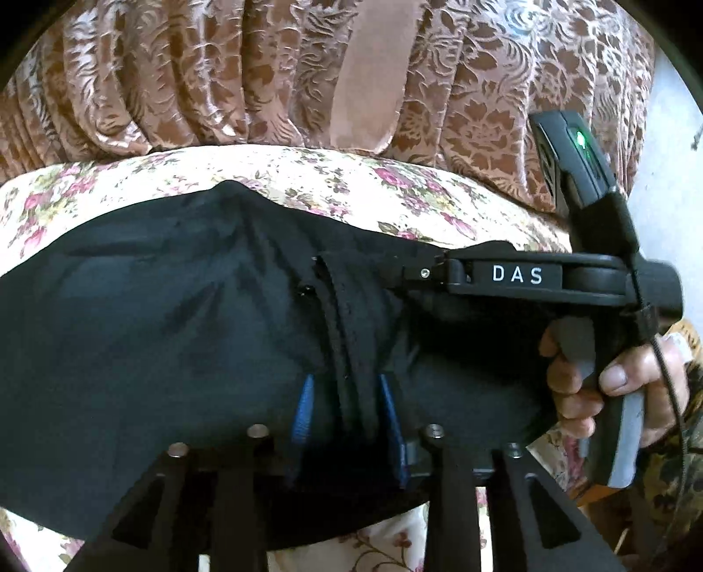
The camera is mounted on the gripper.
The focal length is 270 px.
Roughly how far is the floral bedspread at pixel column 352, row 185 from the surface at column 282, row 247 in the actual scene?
Around 21.2 centimeters.
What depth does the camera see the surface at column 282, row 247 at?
Around 18.1 centimeters.
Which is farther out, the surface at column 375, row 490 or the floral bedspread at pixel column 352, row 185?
The floral bedspread at pixel column 352, row 185.
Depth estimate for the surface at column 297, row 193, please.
Around 29.0 centimeters.
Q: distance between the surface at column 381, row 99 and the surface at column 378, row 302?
Around 40.3 centimeters.
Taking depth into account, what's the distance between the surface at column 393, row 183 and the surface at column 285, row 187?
Around 17.9 centimeters.
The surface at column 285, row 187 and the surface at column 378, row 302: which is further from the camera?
The surface at column 285, row 187.
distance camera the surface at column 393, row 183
Around 38.6 centimeters.
